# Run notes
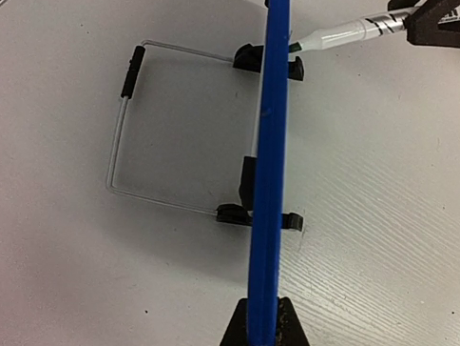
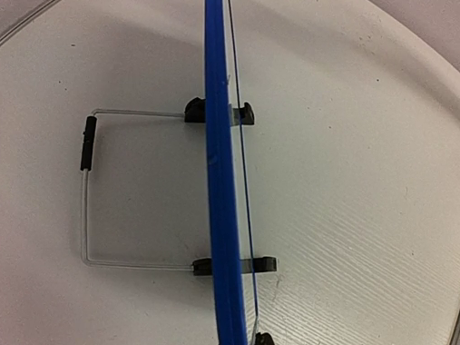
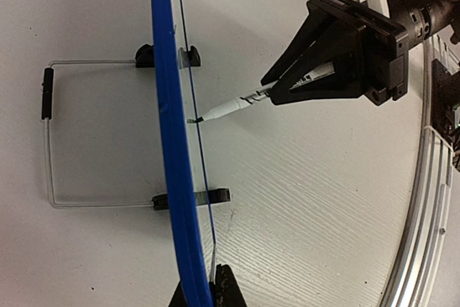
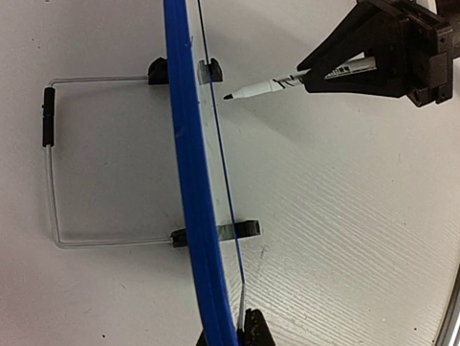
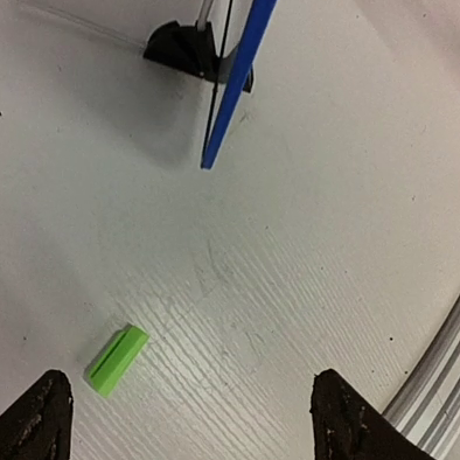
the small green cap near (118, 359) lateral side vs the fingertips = left
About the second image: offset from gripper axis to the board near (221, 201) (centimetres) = 0.6 left / 5.8 up
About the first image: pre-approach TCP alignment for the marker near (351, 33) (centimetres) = 3.4 right / 7.4 up
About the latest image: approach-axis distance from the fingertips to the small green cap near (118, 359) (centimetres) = 7.3
